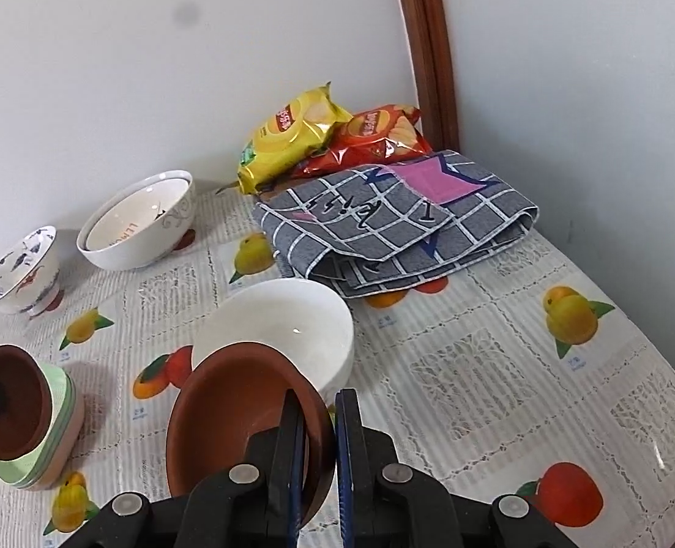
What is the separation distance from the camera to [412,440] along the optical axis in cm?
24.5

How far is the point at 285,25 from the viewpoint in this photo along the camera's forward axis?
506 mm

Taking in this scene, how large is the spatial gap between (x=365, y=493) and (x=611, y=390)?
0.27 m

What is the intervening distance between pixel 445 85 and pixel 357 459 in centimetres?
67.0

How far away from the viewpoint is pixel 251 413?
0.386 ft

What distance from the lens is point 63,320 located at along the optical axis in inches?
16.94

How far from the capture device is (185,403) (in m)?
0.12

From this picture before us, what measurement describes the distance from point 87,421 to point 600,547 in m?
0.46

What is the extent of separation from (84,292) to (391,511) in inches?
21.86

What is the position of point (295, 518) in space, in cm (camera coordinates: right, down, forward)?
(-0.8, 5.0, 6.5)

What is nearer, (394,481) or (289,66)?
(394,481)

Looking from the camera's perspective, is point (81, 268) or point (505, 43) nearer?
point (505, 43)

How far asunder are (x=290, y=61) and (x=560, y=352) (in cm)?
55.9

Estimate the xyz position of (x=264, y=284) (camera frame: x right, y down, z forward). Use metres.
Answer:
(-0.061, 0.009, 0.308)

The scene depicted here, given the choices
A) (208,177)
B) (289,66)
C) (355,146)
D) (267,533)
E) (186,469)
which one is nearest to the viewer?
(267,533)

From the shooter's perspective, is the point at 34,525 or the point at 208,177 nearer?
the point at 34,525

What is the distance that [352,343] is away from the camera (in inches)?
9.77

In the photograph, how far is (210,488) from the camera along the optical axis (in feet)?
0.21

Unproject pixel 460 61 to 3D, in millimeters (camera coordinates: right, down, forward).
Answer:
(209, -361, 540)

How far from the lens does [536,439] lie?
0.22 m

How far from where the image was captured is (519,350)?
0.28 meters

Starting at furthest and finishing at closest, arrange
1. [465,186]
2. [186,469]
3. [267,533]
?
1. [465,186]
2. [186,469]
3. [267,533]

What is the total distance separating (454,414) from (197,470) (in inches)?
7.84
